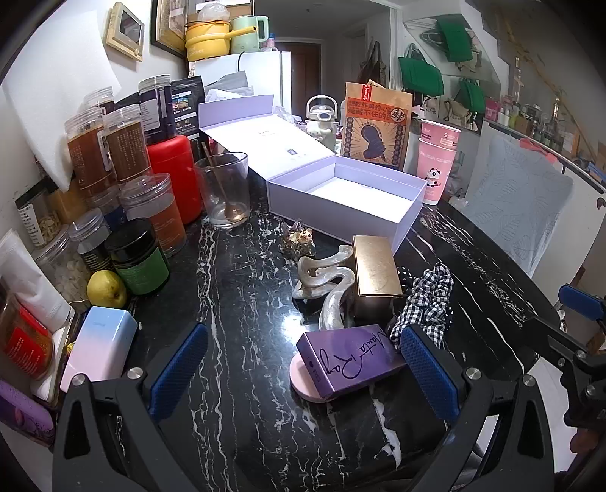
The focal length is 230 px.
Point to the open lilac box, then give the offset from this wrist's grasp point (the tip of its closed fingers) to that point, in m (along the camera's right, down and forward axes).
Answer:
(349,197), offset (0.093, -0.152, 0.316)

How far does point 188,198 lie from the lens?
0.357 meters

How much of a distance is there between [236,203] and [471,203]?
93.8 centimetres

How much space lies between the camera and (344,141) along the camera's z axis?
48.1cm

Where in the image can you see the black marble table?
(235, 287)

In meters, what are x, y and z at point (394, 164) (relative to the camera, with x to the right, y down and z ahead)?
(0.215, -0.213, 0.481)

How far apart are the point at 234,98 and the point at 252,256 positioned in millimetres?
386

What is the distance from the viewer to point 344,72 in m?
2.436

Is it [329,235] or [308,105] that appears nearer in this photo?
[329,235]

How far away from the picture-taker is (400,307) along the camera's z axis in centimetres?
19.3

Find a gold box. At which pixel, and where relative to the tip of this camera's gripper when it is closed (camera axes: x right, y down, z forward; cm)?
(374,271), offset (7.5, -1.9, 10.2)

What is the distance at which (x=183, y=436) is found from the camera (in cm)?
13.2

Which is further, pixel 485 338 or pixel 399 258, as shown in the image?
pixel 399 258

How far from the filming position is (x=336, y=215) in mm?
321

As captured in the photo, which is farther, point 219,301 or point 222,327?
point 219,301

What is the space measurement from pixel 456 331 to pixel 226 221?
0.357 metres

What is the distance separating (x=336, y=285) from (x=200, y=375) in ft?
0.515

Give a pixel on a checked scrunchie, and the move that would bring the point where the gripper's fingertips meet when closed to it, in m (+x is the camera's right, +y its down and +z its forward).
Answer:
(425, 298), offset (0.103, 0.000, 0.041)

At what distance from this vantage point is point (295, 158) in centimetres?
43.2

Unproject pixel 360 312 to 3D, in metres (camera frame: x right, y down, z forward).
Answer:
(0.058, 0.057, 0.225)

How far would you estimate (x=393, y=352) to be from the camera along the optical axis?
181 mm

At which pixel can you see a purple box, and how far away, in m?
(350,359), 0.155 m
